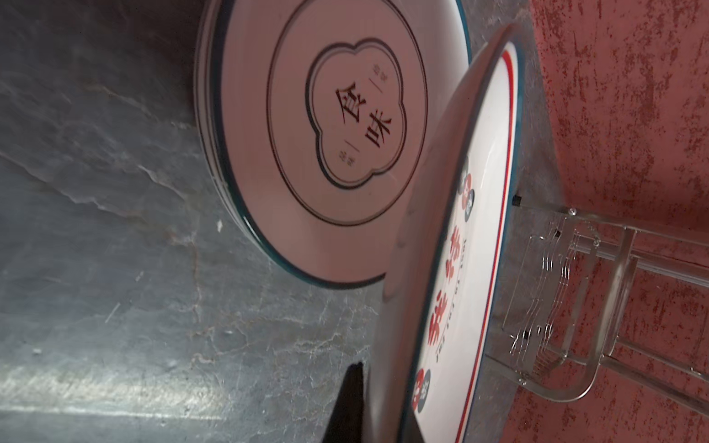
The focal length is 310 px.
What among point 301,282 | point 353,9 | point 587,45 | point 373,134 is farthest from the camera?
point 587,45

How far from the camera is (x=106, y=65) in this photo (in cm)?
12.8

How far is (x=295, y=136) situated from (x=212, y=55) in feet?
0.174

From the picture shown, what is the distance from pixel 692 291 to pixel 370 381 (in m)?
1.021

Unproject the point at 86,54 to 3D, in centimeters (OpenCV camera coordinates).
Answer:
(-10.4, -6.2, 12.3)

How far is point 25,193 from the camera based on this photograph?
123 mm

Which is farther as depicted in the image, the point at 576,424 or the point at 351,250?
the point at 576,424

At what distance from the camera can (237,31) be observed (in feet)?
0.379

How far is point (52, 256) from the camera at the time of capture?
0.133 meters

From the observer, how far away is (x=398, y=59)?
7.62 inches

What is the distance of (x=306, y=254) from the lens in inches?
6.47

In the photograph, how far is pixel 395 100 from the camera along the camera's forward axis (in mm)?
200

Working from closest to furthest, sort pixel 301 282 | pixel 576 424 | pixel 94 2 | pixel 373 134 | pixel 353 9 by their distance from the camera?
pixel 94 2, pixel 353 9, pixel 373 134, pixel 301 282, pixel 576 424

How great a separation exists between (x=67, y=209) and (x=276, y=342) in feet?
0.451

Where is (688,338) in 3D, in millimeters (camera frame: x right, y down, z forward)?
(763, 249, 672)

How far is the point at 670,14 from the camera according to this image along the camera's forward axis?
0.313m

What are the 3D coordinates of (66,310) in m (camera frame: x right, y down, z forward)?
(-0.122, 0.035, 0.141)

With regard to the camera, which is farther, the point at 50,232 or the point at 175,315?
the point at 175,315

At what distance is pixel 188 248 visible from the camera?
0.167 m

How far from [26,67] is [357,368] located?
151 millimetres

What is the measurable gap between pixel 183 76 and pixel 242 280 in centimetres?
10.8

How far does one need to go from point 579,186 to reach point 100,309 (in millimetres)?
809

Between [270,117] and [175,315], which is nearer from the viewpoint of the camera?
[270,117]
